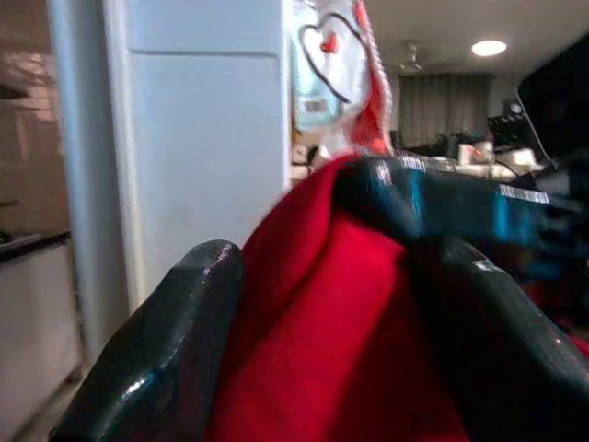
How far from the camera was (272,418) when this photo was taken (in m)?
0.072

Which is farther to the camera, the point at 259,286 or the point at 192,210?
the point at 192,210

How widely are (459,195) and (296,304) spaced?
0.056 meters

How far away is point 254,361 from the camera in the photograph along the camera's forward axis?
3.07 inches

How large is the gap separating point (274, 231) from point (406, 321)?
4.0cm

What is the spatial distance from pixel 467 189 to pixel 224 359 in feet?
0.257

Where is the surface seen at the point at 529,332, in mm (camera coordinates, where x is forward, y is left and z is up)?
(62, -38, -19)

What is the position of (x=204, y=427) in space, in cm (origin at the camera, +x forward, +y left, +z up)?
(7.0, 1.7, -3.9)

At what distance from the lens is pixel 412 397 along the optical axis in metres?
0.080

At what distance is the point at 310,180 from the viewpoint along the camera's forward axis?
101 mm

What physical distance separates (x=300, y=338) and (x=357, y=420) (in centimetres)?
2.0

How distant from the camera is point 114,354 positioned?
0.058m

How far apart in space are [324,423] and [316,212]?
0.153ft

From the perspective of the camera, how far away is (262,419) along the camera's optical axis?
72 millimetres

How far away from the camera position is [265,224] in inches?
4.27

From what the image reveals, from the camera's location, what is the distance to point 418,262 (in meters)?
0.090

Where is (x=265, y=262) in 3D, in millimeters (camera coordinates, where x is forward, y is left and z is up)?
(96, 8, -11)

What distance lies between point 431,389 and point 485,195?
56 millimetres

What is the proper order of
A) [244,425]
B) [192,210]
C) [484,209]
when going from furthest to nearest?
[192,210] → [484,209] → [244,425]

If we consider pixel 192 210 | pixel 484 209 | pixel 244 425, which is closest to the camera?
pixel 244 425

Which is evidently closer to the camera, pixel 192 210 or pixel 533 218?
pixel 533 218

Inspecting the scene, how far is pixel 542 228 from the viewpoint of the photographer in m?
0.114

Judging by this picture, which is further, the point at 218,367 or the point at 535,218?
the point at 535,218
